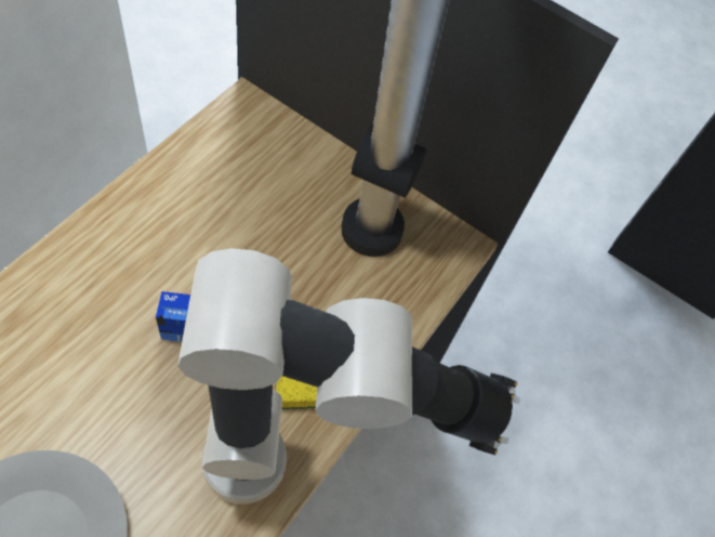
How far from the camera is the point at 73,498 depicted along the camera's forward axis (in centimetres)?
101.1

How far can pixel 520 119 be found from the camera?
3.579 feet

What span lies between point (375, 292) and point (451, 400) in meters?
0.51

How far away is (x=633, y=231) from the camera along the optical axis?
2.13 m

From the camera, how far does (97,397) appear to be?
1092 mm

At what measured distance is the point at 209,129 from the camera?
1377 millimetres

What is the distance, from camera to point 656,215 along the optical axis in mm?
2036

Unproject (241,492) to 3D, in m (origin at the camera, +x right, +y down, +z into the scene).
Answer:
(-0.161, 0.311, 1.012)

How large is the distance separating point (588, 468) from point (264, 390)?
4.574ft

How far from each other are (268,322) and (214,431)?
0.34 metres

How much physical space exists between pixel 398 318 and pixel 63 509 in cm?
60.7

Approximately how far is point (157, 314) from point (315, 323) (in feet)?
1.63

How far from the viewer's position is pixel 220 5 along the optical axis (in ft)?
8.53

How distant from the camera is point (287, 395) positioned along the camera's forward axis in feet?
3.58

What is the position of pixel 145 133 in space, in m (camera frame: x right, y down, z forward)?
(-0.655, -0.416, 2.270)

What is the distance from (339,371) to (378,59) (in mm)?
685

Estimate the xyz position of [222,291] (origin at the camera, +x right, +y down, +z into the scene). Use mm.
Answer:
(-117, 20, 634)

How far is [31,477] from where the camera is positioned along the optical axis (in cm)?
101.4
